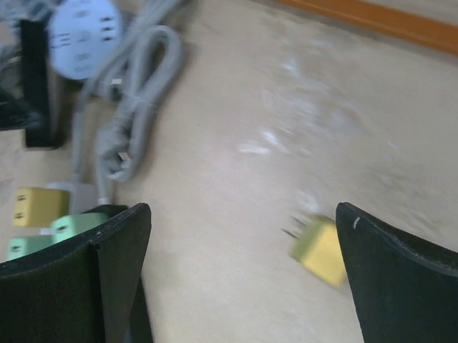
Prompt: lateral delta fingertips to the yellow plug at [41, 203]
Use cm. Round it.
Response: The arm's lateral step to align the jaws with the yellow plug at [41, 203] is 21cm left.

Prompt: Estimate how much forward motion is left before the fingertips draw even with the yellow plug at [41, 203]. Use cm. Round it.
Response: Ignoring sideways offset, the yellow plug at [41, 203] is ahead of the fingertips along the tool axis by 10cm.

